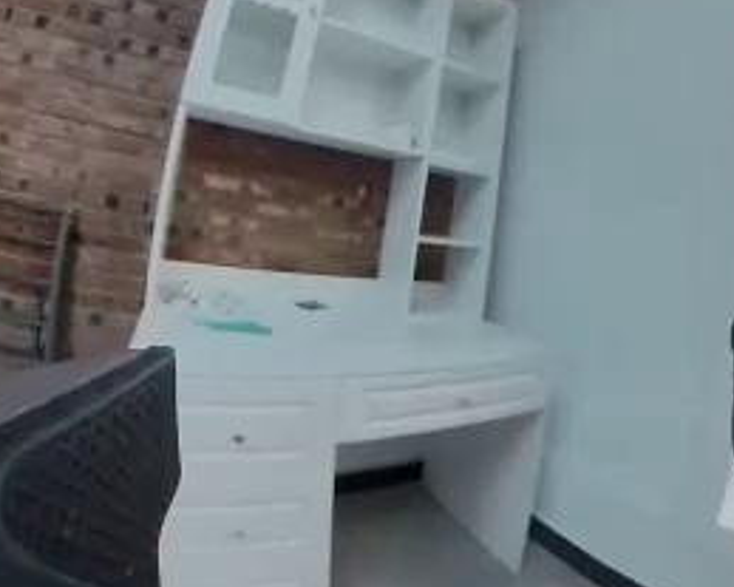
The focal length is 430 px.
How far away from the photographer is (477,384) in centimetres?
106.6

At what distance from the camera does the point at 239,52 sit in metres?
1.021

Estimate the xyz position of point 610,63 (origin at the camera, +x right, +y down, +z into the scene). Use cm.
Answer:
(76.6, -69.6, 107.2)

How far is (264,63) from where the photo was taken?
3.452 feet

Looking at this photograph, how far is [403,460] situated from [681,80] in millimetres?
1564

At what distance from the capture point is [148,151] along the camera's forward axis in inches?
49.88

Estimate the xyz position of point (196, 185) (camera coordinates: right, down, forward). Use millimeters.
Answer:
(-545, -312, 1338)

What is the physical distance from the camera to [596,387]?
3.935 feet

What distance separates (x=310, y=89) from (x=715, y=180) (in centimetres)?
124.4

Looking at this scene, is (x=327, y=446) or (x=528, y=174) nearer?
(x=327, y=446)

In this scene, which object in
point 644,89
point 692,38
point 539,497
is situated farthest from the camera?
point 539,497

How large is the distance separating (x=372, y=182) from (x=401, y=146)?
1.085 ft

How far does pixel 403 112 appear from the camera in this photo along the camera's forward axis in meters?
1.365

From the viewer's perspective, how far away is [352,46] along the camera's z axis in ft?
3.976

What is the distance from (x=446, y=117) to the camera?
1.495 meters

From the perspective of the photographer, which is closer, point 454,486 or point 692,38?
point 692,38

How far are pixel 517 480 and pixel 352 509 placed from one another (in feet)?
1.829

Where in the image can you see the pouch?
(233,321)
